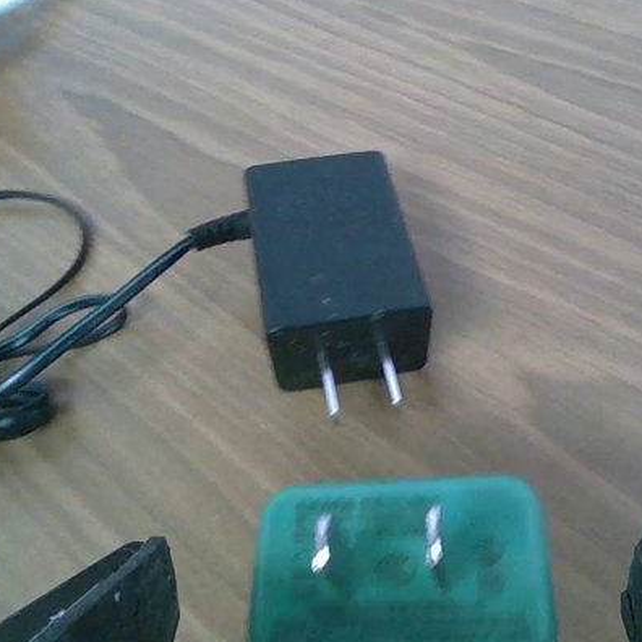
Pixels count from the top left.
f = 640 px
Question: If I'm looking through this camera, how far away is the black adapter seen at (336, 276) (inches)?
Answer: 5 inches.

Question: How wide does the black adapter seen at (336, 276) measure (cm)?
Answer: 3 centimeters.

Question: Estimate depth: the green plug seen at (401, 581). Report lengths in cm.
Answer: 8 centimeters.

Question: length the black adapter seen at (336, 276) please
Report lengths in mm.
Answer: 53 millimeters.

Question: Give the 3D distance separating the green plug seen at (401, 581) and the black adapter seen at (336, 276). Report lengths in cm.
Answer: 7 centimeters.

